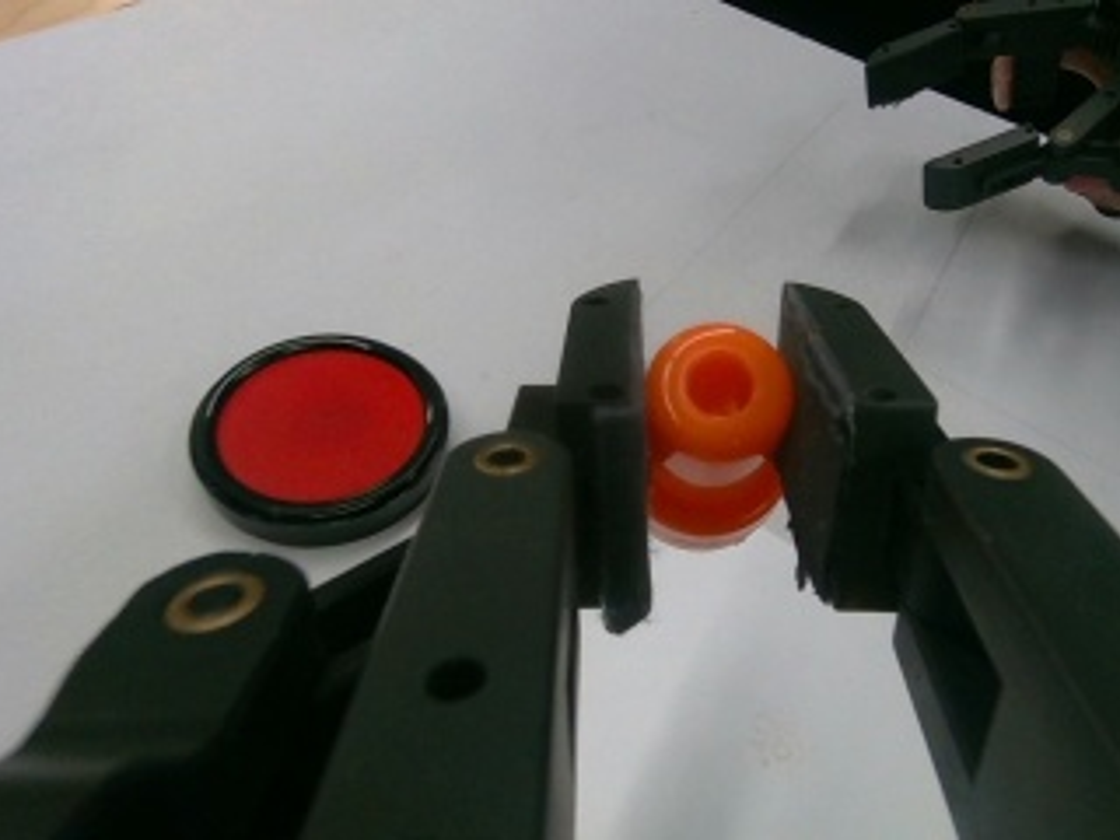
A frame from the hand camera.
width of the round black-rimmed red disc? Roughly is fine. 7 cm
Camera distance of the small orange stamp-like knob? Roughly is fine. 10 cm
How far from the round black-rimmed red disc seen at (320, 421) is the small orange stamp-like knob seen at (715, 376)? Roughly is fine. 15 cm
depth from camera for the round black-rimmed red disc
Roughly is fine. 21 cm
